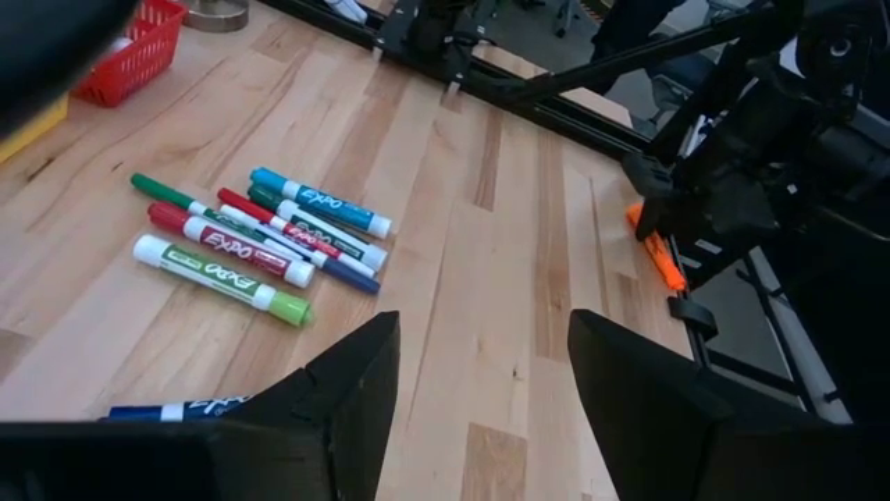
1. What is the fingertip distance to the blue-capped marker near 323,206 in meters? Digits only.
0.293
